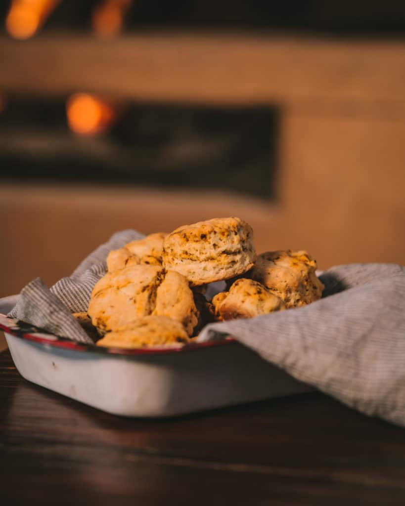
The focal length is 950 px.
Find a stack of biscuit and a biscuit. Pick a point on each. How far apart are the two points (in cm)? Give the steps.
Stack of biscuit: at (182, 278), depth ≈ 66.3 cm
Biscuit: at (141, 297), depth ≈ 65.0 cm
Difference in the image plane ≈ 3.0 cm
Depth difference = 66.3 - 65.0 = 1.3 cm
Straight-line distance = √(difference in the image plane² + depth difference²) = √(3.0² + 1.3²) = 3.3 cm
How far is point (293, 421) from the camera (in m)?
0.602
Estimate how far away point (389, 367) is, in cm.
59.7
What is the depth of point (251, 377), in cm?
61.2
